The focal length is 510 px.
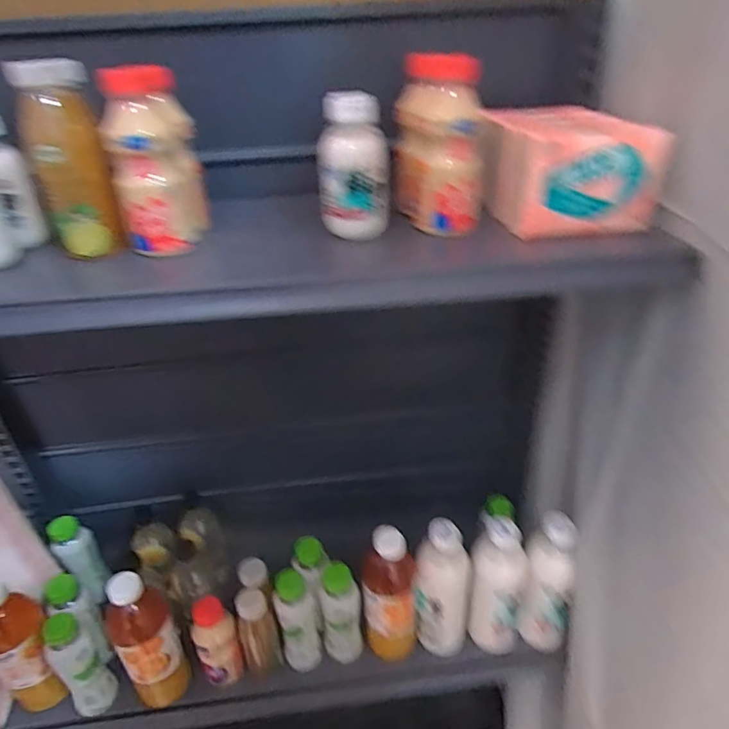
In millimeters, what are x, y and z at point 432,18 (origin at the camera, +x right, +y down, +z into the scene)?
(75, -378, 559)

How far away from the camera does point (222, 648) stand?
76.3 cm

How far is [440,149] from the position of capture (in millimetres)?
487

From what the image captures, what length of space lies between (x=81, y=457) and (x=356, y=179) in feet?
2.342

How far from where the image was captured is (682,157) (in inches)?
18.84

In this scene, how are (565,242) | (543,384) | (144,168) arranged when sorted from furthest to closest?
(543,384) > (565,242) > (144,168)

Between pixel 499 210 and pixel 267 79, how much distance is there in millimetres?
370

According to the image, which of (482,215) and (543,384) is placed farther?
(543,384)

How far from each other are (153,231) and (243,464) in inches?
22.31

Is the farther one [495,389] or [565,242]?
[495,389]

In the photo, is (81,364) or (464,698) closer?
(81,364)

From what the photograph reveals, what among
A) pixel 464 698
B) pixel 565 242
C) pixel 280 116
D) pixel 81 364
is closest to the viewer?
pixel 565 242

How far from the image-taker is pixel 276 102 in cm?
70.2

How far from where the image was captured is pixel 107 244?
497mm

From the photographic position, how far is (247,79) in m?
0.663

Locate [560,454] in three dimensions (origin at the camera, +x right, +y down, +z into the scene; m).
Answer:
(0.325, 0.149, 0.848)

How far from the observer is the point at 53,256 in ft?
1.692

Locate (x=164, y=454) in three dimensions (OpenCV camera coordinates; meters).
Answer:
(-0.361, 0.163, 0.922)

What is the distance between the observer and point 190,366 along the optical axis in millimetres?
832

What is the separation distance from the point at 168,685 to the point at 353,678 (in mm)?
282

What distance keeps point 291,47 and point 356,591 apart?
75.7 cm

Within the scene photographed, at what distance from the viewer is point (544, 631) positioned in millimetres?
831

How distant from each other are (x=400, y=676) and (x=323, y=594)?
0.200 metres
